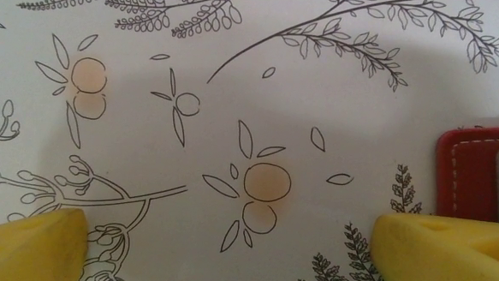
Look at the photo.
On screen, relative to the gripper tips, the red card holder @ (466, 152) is higher.
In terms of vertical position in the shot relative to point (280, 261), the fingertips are further up.
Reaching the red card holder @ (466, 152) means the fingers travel 2 inches to the right, 1 inch up and 0 inches forward.
